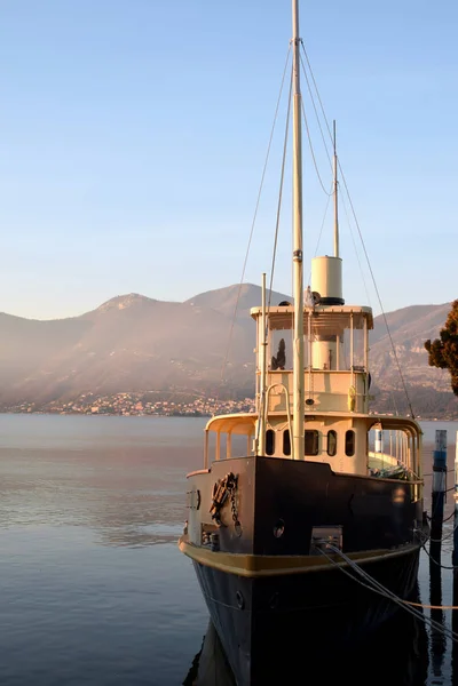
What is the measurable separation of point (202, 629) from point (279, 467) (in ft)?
26.1

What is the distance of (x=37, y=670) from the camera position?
58.1 ft

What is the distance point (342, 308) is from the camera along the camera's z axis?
68.9 feet

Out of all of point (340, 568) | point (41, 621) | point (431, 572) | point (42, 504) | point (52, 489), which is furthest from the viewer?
point (52, 489)

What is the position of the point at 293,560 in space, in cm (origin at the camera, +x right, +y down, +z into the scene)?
(122, 412, 1523)

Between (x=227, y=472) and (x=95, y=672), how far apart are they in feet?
18.6

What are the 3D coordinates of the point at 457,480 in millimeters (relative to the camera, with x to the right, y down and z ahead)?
(7446, 4497, 26281)

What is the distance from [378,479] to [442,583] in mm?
11412

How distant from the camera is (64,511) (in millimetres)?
43938

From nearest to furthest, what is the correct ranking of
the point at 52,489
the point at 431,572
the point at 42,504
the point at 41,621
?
the point at 41,621, the point at 431,572, the point at 42,504, the point at 52,489

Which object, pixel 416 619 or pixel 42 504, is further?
pixel 42 504

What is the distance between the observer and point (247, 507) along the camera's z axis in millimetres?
15195

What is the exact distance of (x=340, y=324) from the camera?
71.5ft

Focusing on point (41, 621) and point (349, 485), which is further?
point (41, 621)

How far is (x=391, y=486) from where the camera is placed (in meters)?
18.5

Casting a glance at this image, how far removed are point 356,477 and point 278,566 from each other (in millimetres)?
2764

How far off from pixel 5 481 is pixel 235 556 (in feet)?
162

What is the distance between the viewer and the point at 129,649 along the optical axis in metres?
19.2

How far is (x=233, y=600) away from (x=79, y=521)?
25.9 metres

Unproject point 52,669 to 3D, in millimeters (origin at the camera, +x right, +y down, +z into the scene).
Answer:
(-3915, 7235, 17844)

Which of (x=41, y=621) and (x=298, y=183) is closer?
(x=298, y=183)

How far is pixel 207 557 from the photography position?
16734mm

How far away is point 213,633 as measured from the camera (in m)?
20.3
